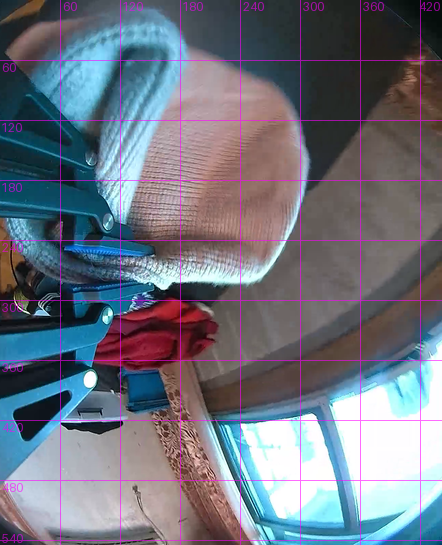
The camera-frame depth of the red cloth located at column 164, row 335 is 53.1 cm.
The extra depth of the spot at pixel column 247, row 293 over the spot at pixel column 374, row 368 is 37.7 cm.
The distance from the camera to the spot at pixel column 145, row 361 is 55.9 cm.
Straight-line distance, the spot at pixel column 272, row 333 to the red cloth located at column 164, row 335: 34.0 cm.
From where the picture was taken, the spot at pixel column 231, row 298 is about 78.8 cm away.
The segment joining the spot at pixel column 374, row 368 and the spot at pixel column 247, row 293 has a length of 49.4 cm.
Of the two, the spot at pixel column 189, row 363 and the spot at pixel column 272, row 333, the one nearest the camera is the spot at pixel column 272, row 333.
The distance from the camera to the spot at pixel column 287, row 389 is 56.2 cm.
